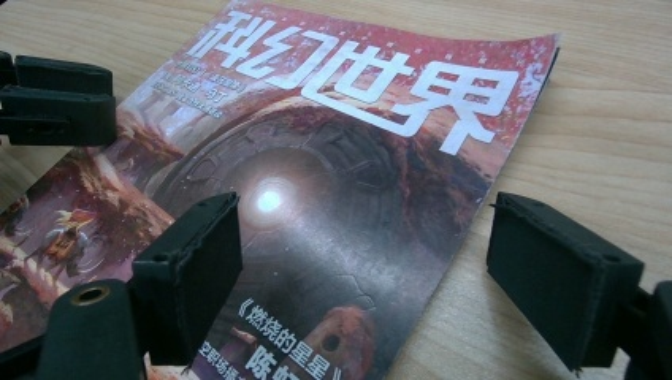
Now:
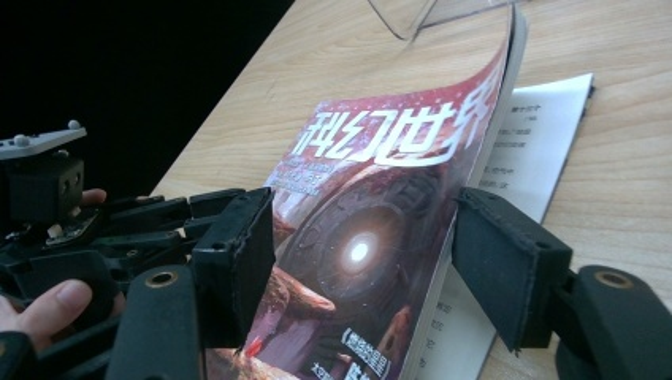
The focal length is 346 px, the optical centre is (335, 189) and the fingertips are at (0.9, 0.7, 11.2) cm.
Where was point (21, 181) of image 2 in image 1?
out of view
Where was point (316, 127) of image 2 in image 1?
[227, 28]
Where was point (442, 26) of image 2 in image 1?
out of view
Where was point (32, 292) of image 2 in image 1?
out of view
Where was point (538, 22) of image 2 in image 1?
out of view
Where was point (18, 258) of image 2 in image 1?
out of view
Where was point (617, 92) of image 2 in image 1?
[569, 97]
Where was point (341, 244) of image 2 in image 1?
[244, 186]
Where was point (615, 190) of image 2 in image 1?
[551, 199]
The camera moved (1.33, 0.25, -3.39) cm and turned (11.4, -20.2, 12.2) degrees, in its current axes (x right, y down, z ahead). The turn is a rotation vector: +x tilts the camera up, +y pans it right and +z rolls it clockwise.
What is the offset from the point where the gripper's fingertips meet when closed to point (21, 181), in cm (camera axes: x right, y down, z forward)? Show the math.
In image 1: out of view, so can't triangulate
Depth ≈ 18.1 cm
Right of the camera ≈ -16.6 cm
Down from the camera ≈ -0.4 cm
Offset = (right, down, depth) - fingertips = (-16.6, -0.4, 18.1) - (0.9, 0.7, 11.2) = (-17.5, -1.1, 6.9) cm
Would the fingertips close on that exact spot? no
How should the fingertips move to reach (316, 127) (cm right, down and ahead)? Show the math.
In image 1: (227, 28)
Lens distortion: small
Without the rotation = (227, 28) rotated by (-11.4, 20.2, -12.2) degrees = (334, 123)
Shift in x = 334 - 316 = 18 px
Pixels from centre = 334 - 335 = -1 px
Depth = (focal length · move right - pixels from centre · move ahead) / shift = (346 · 1.33 - (-1) · (-3.39)) / 18 = (460.18 - 3.39) / 18 = 456.79 / 18 = 25.4 cm
Right of the camera = (x - centre x) · depth / focal length = (316 - 335) · 25.4 / 346 = -1.4 cm
Down from the camera = (y - centre y) · depth / focal length = (127 - 189) · 25.4 / 346 = -4.6 cm
Offset = (right, down, depth) - fingertips = (-1.4, -4.6, 25.4) - (0.9, 0.7, 11.2) = (-2.3, -5.3, 14.2) cm
Would the fingertips close on that exact spot? no
